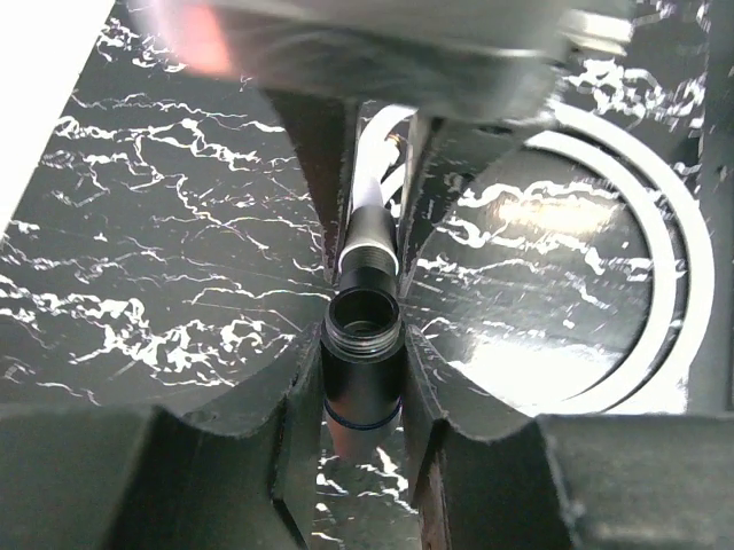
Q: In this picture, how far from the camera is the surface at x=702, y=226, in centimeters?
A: 37.2
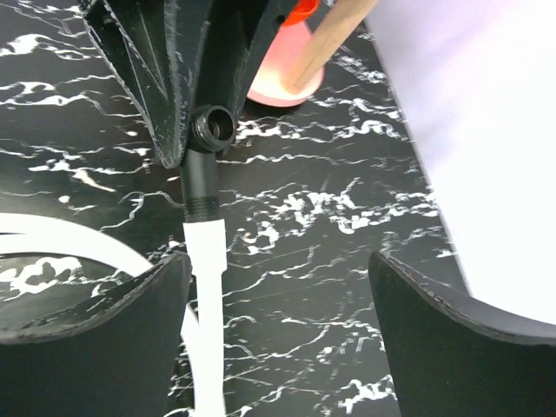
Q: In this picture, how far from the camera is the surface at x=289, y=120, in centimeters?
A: 44.9
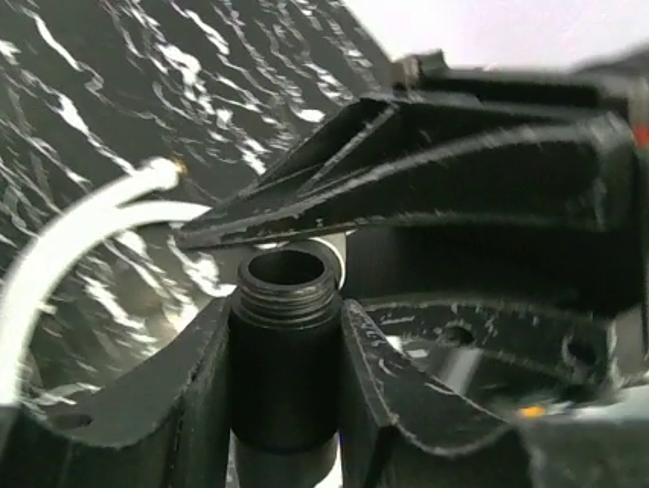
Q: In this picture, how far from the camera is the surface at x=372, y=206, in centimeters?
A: 15.8
